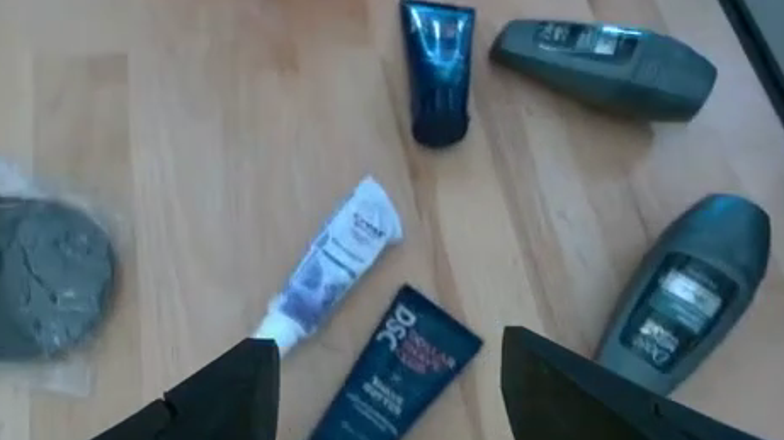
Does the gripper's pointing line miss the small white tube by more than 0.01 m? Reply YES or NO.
YES.
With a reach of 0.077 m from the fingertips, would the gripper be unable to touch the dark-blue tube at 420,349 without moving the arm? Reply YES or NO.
YES.
